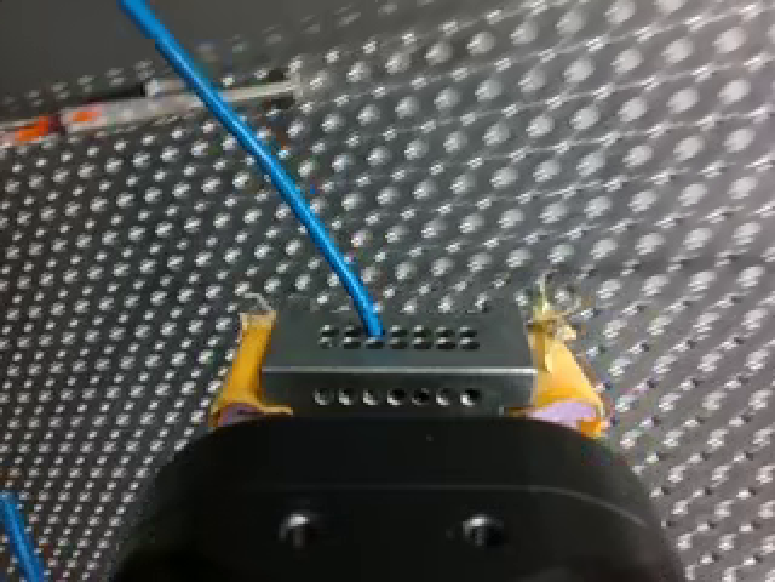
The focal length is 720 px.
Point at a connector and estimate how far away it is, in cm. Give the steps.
Pixel: (398, 379)
Edge pixels: (262, 358), (531, 358)
Span in pixels = 531 − 262 = 269 px
Physical span ≈ 4.3 cm
Depth = focal length × physical span ÷ span in pixels = 720 × 4.3 ÷ 269 = 11.5 cm
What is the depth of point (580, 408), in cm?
11.8
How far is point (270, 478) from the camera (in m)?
0.079
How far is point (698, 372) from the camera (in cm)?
34.3
